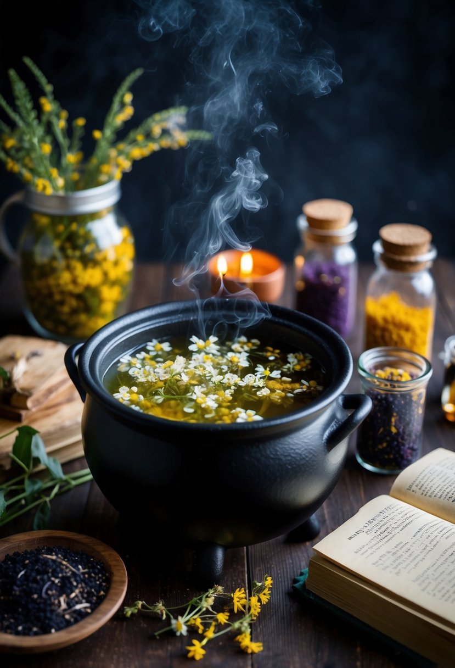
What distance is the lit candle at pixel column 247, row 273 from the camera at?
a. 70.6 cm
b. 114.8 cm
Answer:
b
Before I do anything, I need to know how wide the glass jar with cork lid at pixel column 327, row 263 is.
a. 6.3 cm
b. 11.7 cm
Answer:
a
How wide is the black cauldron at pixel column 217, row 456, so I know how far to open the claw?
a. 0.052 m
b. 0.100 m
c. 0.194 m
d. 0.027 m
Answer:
c
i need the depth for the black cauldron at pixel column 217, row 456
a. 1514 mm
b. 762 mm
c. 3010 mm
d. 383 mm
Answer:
b
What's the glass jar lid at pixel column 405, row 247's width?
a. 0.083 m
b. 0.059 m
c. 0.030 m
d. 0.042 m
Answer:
b
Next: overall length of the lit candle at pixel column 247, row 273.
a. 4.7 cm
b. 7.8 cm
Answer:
b
